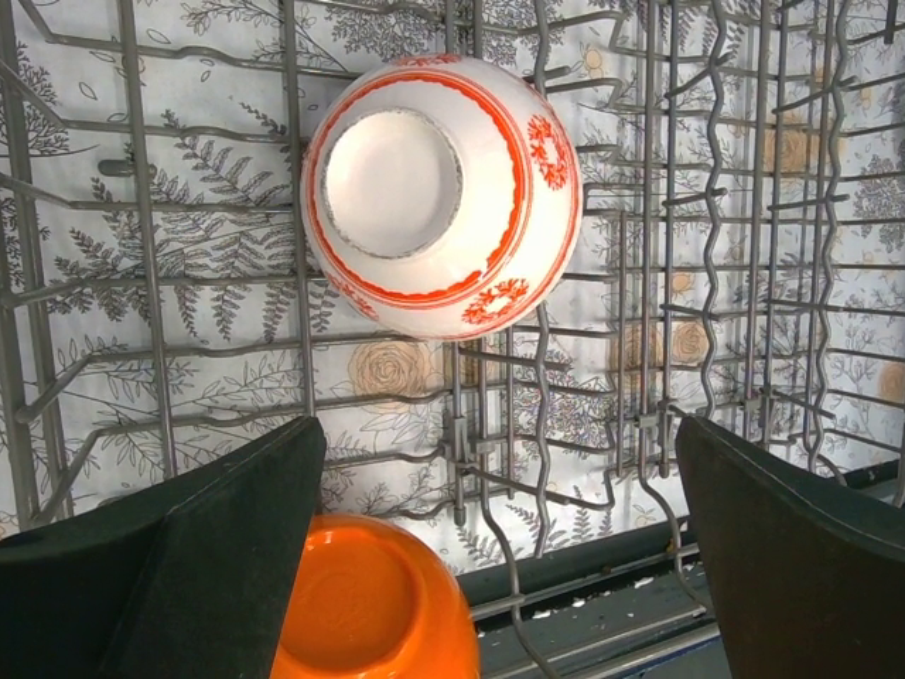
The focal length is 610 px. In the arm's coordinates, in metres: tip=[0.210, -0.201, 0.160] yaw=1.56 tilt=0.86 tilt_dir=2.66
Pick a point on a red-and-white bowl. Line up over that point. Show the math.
Red-and-white bowl: at (439, 191)
Spot straight below the gripper: (354, 348)
Offset right in the picture ≈ 0.005 m
Offset up in the picture ≈ 0.061 m
Picture right, in the arm's axes = (cos(yaw), sin(yaw)) = (cos(1.56), sin(1.56)) = (0.011, 1.000)
Picture up, in the arm's axes = (-sin(yaw), cos(yaw)) = (-1.000, 0.011)
Move = offset right × picture right + offset up × picture up = 0.005 × (0.011, 1.000) + 0.061 × (-1.000, 0.011) = (-0.061, 0.006) m
Target = tip + move = (0.210, -0.201) + (-0.061, 0.006) = (0.149, -0.195) m
Length of the move = √((-0.061)² + 0.006²) = 0.061 m
Already lined up (within 0.02 m)? 0.061 ≥ 0.02, so no
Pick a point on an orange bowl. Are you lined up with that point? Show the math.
Orange bowl: at (369, 608)
Spot straight below the gripper: (354, 348)
Offset right in the picture ≈ -0.019 m (measured parallel to the ground, though from here the point appears right of the landing spot)
Offset up in the picture ≈ -0.075 m
Picture right, in the arm's axes = (cos(yaw), sin(yaw)) = (cos(1.56), sin(1.56)) = (0.011, 1.000)
Picture up, in the arm's axes = (-sin(yaw), cos(yaw)) = (-1.000, 0.011)
Move = offset right × picture right + offset up × picture up = -0.019 × (0.011, 1.000) + (-0.075) × (-1.000, 0.011) = (0.075, -0.020) m
Target = tip + move = (0.210, -0.201) + (0.075, -0.020) = (0.285, -0.221) m
Length of the move = √(0.075² + (-0.020)²) = 0.078 m
Lined up (within 0.02 m)? 0.078 ≥ 0.02, so no
